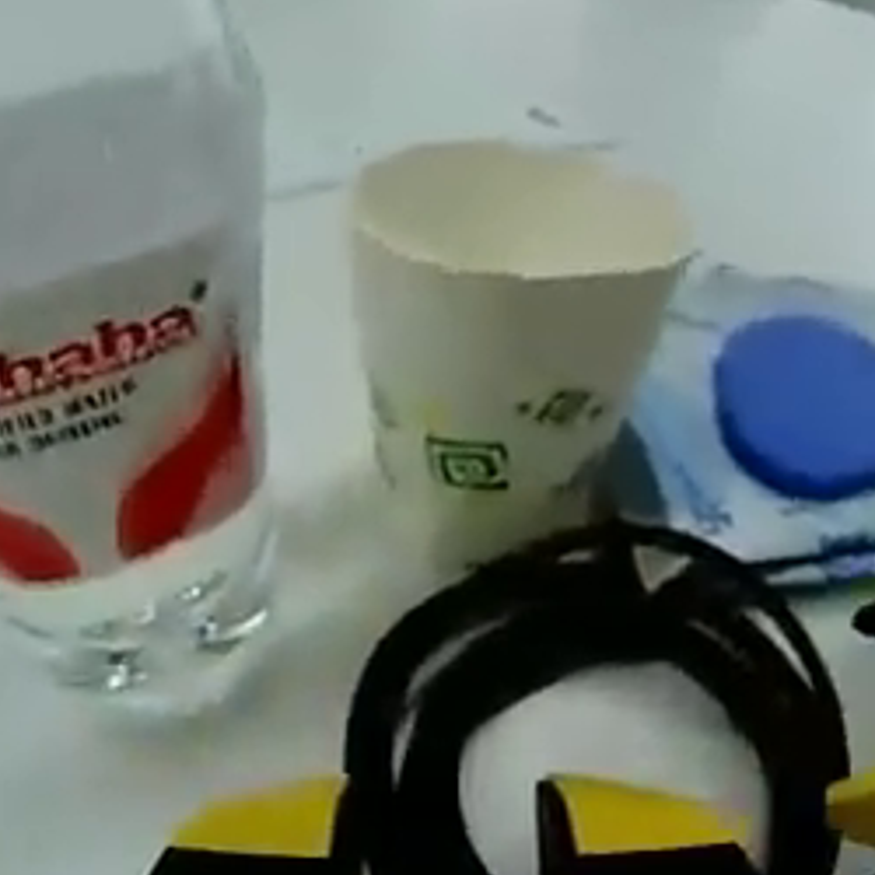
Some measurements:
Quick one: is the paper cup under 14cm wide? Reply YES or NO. YES
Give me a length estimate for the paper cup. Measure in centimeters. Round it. 9cm
